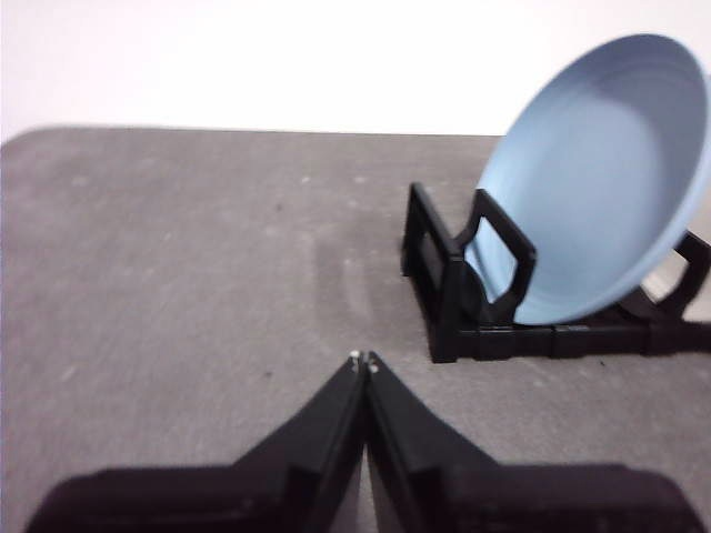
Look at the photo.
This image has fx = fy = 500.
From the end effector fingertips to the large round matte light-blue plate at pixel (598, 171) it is 27.9 cm.
